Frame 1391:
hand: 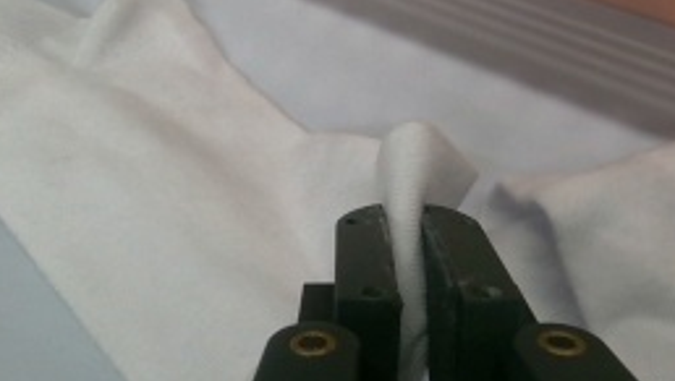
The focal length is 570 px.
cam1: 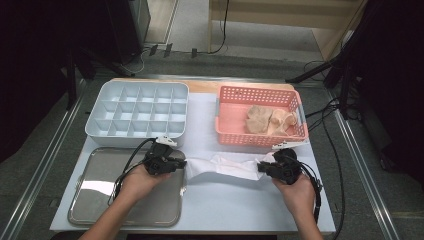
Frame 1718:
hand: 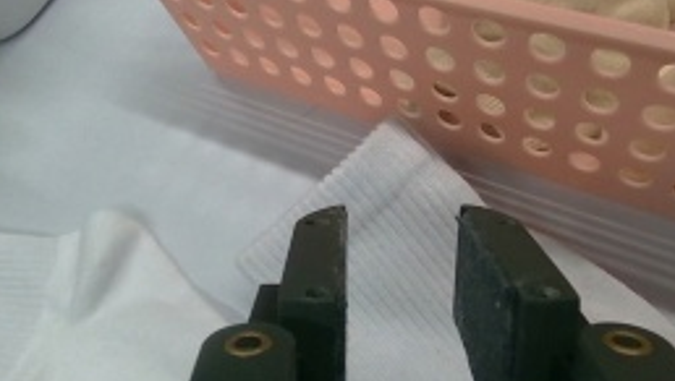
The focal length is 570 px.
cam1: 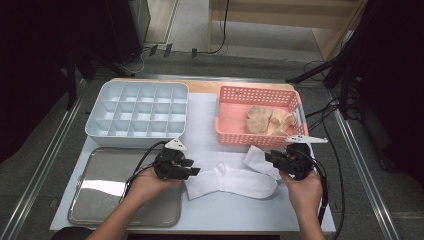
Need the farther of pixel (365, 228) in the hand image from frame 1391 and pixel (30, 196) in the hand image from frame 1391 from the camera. Pixel (30, 196) in the hand image from frame 1391.
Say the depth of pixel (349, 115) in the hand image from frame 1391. 0.165 m.
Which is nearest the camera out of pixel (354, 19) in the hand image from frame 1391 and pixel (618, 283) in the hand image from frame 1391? Pixel (618, 283) in the hand image from frame 1391.
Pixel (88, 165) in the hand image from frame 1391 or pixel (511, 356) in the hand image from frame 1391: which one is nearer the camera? Pixel (511, 356) in the hand image from frame 1391.
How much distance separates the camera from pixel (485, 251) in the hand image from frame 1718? 0.089 m.
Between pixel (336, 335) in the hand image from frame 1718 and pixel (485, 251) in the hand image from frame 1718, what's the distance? 0.029 m.
